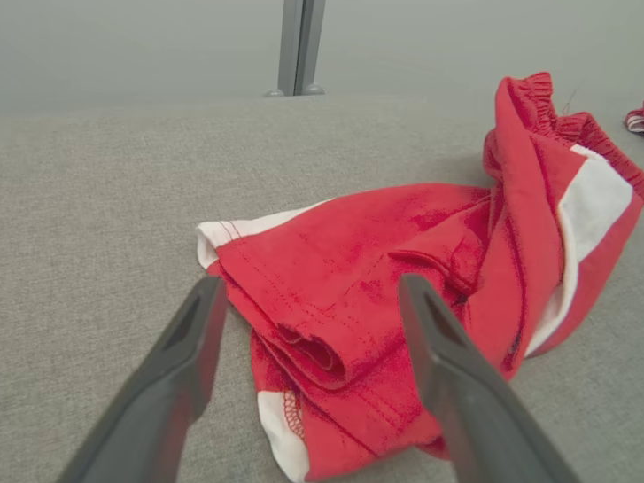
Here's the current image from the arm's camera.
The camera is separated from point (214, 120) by three hundred fifty-eight millimetres.
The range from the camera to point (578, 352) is two hundred eighteen millimetres.
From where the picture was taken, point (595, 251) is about two hundred seventeen millimetres away.
